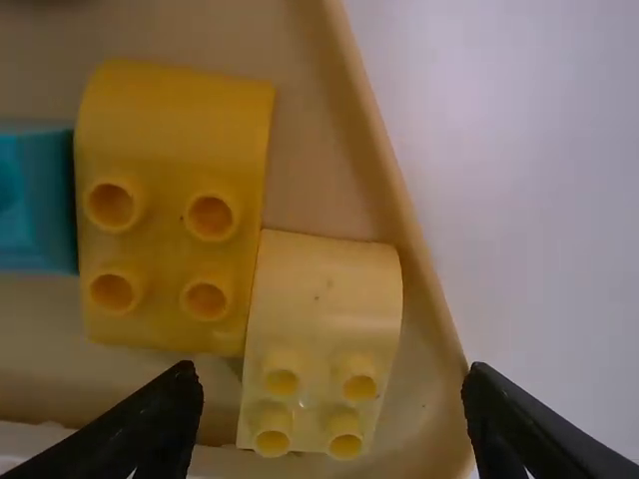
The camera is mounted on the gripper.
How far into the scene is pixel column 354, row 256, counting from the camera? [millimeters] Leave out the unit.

85

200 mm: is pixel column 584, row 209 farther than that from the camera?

no

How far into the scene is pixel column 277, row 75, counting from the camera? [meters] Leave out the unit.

0.082

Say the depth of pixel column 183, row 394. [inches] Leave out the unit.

3.3

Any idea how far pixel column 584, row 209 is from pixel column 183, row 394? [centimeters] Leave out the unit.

10.7

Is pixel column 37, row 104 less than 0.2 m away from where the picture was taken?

yes

